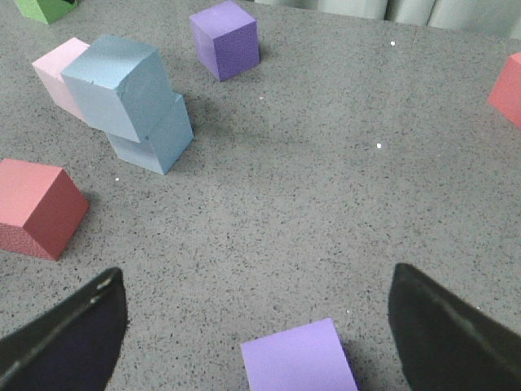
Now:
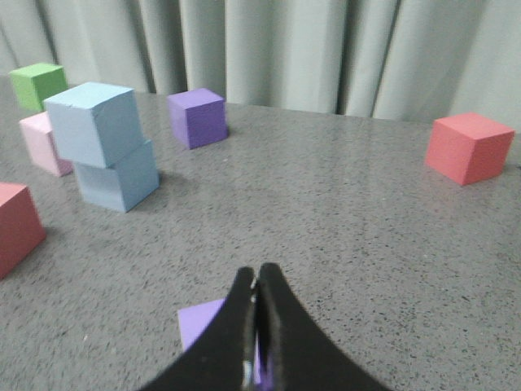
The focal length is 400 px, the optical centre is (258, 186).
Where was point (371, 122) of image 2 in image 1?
[427, 34]
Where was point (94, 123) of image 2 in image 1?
[121, 102]
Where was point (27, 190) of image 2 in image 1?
[64, 171]
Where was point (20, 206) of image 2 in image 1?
[61, 189]
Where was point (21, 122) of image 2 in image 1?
[34, 64]
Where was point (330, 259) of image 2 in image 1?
[380, 239]
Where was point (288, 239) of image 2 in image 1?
[335, 211]
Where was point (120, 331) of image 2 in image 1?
[180, 322]
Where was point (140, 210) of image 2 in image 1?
[178, 171]
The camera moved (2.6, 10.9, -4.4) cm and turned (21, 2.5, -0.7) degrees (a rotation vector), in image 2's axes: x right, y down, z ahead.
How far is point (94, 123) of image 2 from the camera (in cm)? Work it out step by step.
Match in image 1: (121, 102)
Lens distortion: small
Corrected for the turn = (121, 102) rotated by (-21, -2.5, 0.7) degrees = (103, 248)
Disparity in y = 248 - 123 = 125 px
Pixels from centre = 248 - 186 = 62 px
Depth = (focal length * move down - pixels from centre * move ahead) / disparity = (400 * 10.9 - 62 * (-4.4)) / 125 = (4360 - (-272.8)) / 125 = 4632.8 / 125 = 37.1 cm
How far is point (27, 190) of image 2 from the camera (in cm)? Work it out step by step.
Match in image 1: (64, 171)
Lens distortion: small
Corrected for the turn = (64, 171) rotated by (-21, -2.5, 0.7) degrees = (30, 321)
Disparity in y = 321 - 190 = 131 px
Pixels from centre = 321 - 186 = 135 px
Depth = (focal length * move down - pixels from centre * move ahead) / disparity = (400 * 10.9 - 135 * (-4.4)) / 131 = (4360 - (-594)) / 131 = 4954 / 131 = 37.8 cm
